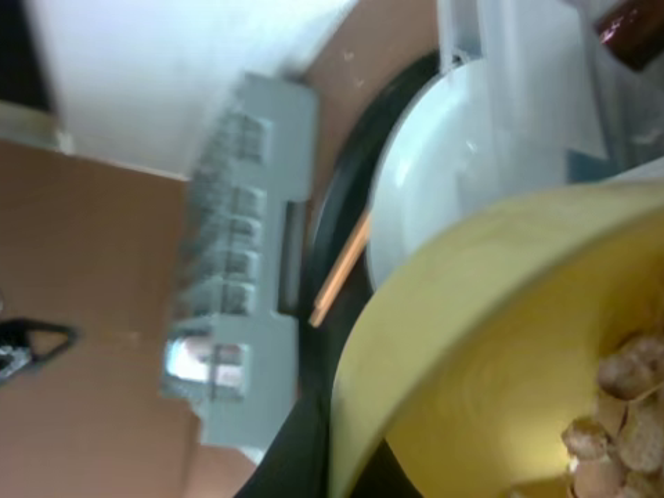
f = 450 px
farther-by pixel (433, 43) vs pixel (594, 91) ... 184 millimeters
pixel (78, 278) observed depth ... 1017 millimeters
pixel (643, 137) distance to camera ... 207 millimeters
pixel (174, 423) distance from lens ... 1075 millimeters
